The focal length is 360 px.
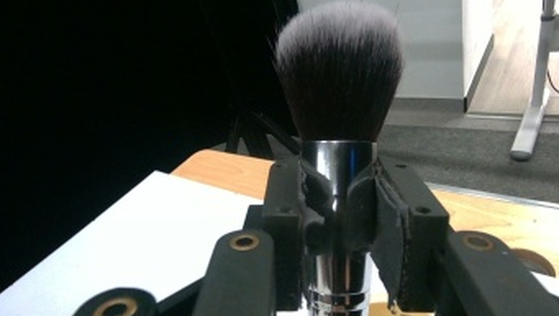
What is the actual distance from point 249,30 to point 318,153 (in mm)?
1381

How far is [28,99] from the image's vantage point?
0.950 metres

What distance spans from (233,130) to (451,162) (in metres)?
0.908

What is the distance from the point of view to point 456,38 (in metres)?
1.441

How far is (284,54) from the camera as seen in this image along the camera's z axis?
9.3 cm

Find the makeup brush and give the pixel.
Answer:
[338, 66]

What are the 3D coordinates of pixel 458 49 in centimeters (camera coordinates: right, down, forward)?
(75.6, -45.7, 146.7)

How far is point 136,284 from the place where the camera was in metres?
0.416

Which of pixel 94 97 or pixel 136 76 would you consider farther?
pixel 136 76

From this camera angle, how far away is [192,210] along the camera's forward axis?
49.9 centimetres

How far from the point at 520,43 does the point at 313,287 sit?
2.449 metres

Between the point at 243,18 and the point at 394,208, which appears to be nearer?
the point at 394,208

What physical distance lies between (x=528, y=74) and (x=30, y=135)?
2058 millimetres

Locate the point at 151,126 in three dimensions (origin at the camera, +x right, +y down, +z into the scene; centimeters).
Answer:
(-43.0, -10.4, 124.4)

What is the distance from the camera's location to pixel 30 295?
454mm

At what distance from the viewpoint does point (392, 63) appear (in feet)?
0.297

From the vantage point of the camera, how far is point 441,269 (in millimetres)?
71

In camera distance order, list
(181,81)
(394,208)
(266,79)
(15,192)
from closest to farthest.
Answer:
1. (394,208)
2. (15,192)
3. (181,81)
4. (266,79)
